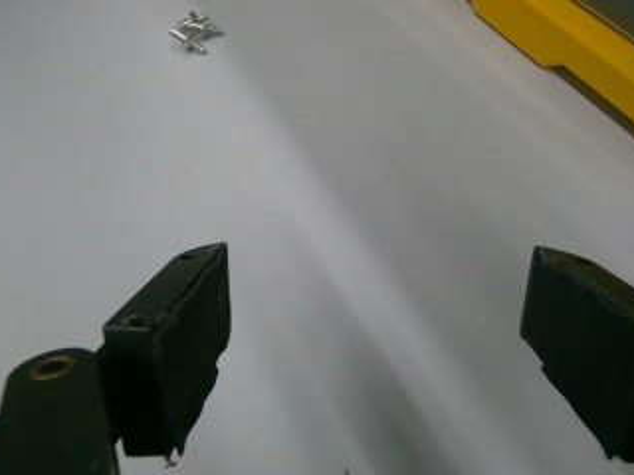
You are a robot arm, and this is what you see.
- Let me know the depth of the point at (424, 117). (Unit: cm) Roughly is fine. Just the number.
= 19
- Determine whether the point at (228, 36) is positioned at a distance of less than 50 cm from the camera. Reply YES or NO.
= YES
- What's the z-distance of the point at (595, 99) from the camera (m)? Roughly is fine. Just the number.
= 0.19
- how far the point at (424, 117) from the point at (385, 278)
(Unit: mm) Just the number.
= 80
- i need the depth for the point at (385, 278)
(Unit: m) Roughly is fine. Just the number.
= 0.16
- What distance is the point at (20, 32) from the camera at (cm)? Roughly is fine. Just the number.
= 25
